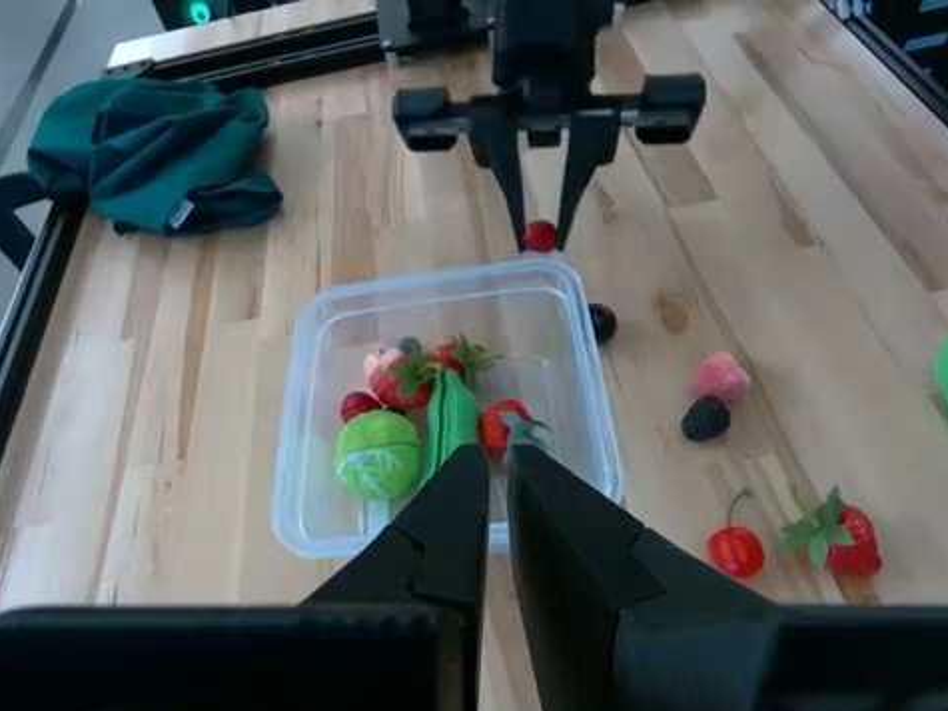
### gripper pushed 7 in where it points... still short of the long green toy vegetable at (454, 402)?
Yep.

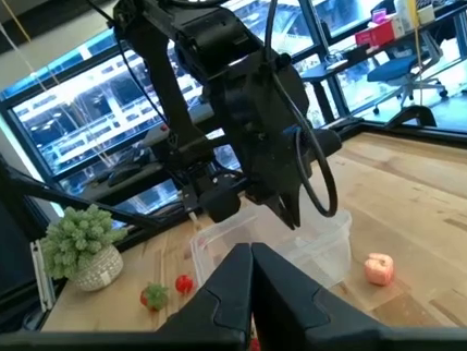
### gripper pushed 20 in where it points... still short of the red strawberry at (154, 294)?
Nope.

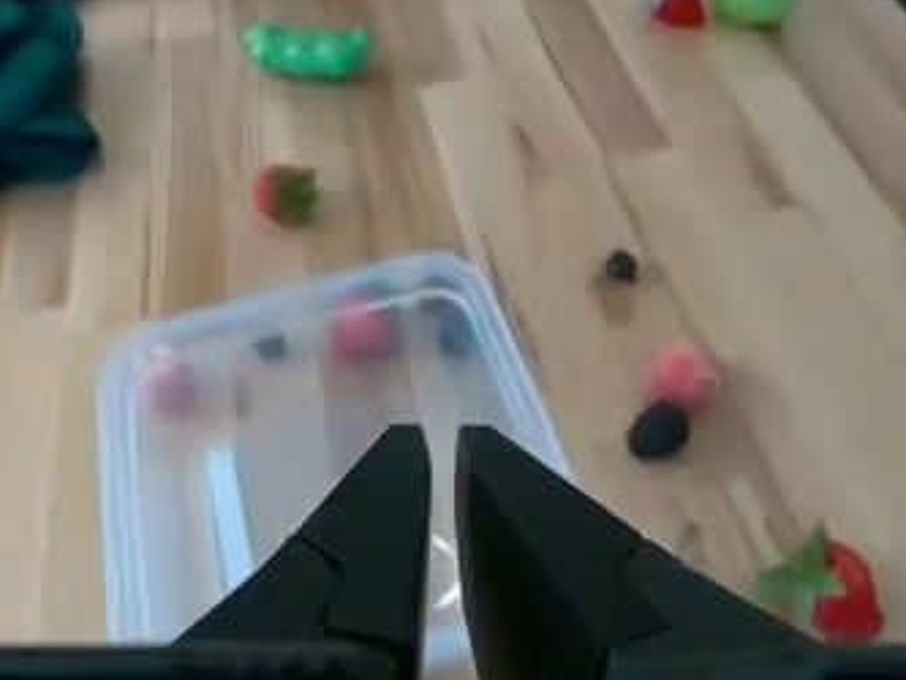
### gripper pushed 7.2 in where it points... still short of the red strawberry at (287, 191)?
Yep.

